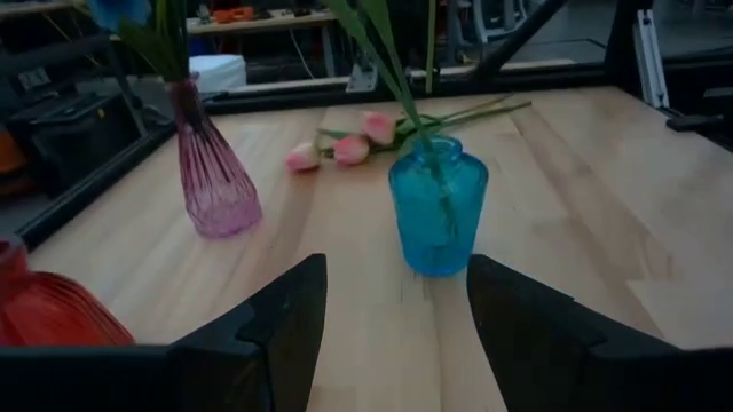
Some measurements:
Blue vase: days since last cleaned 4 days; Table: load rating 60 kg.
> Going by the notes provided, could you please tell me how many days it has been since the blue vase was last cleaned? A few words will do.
4 days.
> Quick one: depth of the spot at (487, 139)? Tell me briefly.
I'd say 47.9 centimeters.
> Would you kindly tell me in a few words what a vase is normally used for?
Holding and displaying flowers.
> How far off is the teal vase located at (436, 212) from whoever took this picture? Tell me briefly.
The camera is 24.8 centimeters from the teal vase located at (436, 212).
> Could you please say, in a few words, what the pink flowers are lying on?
On the wooden tabletop.
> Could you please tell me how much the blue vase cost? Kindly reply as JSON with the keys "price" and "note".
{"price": null, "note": "The price can't be told from the photo."}
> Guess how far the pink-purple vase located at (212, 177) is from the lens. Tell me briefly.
I'd estimate 33.7 centimeters.
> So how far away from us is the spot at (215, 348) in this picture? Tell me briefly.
5.6 centimeters from the camera.
